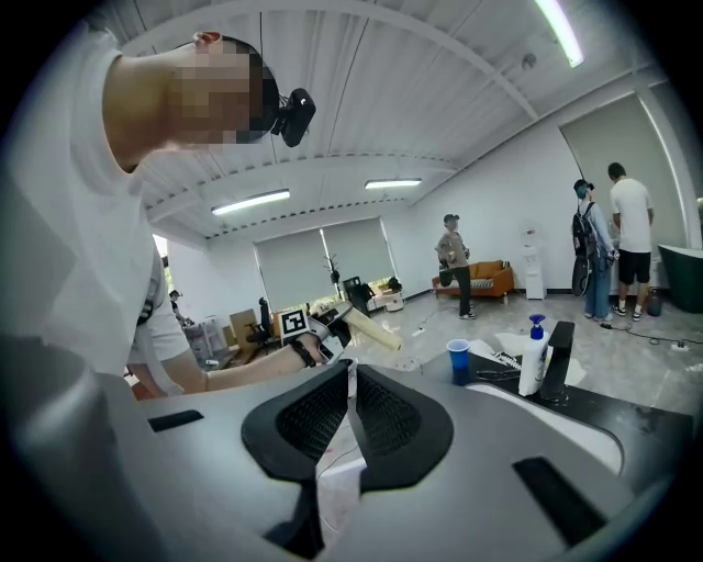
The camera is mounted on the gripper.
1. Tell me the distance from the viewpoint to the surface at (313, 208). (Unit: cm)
Approx. 368 cm.
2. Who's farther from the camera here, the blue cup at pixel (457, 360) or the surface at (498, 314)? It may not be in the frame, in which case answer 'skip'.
The surface at (498, 314).
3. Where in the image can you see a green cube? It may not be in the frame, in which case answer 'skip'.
skip
